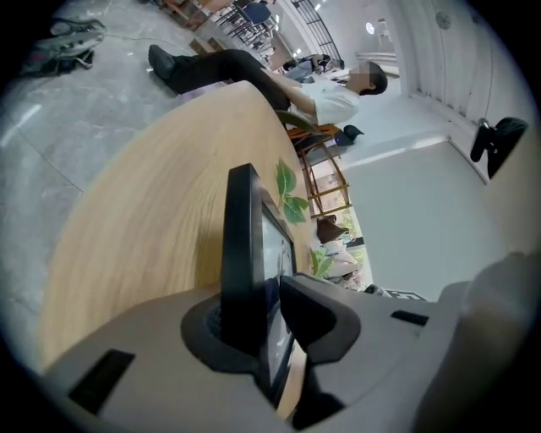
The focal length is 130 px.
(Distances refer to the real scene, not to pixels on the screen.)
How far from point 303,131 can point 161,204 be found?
91.6 centimetres

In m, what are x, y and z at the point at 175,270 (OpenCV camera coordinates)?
(-0.065, 0.039, 0.074)

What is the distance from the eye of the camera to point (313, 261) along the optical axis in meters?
0.318

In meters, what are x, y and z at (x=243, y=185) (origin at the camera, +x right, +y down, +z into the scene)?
(-0.016, -0.018, 0.079)

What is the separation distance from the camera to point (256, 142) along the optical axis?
244 millimetres

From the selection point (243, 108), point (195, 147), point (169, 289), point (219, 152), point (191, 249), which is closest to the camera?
point (169, 289)

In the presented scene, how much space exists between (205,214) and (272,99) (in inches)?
29.26

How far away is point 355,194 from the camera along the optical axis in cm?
122.7

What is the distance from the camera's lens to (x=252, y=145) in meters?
0.224

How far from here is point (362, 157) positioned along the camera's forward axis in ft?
4.181

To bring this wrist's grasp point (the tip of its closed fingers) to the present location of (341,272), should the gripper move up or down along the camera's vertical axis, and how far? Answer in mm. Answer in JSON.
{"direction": "down", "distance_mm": 362}

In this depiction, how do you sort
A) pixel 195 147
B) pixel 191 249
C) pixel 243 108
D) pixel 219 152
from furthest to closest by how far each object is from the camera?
1. pixel 243 108
2. pixel 219 152
3. pixel 195 147
4. pixel 191 249

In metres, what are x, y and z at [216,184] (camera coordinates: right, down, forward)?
(-0.054, -0.031, 0.127)

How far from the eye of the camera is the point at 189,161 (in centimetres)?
10.3

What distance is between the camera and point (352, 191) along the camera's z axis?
126.1 centimetres

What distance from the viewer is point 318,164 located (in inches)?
53.95

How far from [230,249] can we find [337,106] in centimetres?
88.9

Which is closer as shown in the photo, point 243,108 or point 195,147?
point 195,147

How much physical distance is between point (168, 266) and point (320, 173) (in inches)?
59.80

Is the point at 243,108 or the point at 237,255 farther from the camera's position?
the point at 243,108

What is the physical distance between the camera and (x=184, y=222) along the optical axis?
0.089 m

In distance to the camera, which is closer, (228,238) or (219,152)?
(228,238)

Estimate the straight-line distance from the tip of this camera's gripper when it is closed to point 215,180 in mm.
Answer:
111

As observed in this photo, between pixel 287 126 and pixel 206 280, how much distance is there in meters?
0.899

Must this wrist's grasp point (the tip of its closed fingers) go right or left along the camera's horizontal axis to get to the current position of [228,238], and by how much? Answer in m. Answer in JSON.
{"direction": "left", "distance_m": 0.030}

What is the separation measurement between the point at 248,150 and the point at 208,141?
0.090 m

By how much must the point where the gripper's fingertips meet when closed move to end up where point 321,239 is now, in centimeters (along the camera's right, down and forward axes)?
(42.7, 15.6, 89.3)
